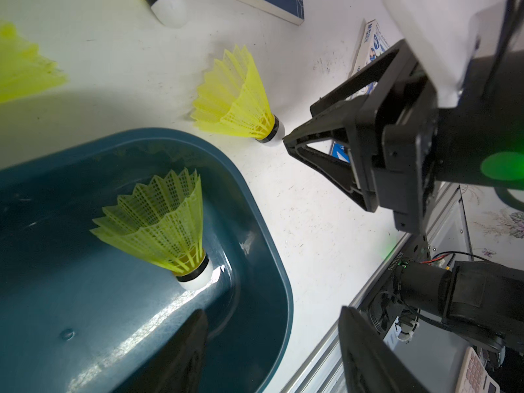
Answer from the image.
Q: What's the image-vertical offset of the shuttlecock @ (163, 244) from the gripper's line in the wrist camera?
A: 8 millimetres up
Q: can u tell if the shuttlecock @ (163, 244) is left or right of gripper
(1) left
(2) right
A: 1
Q: Give the along-axis distance from the fingertip plane to the shuttlecock @ (163, 244).
(1) 59 millimetres
(2) 36 millimetres
(3) 22 millimetres
A: 2
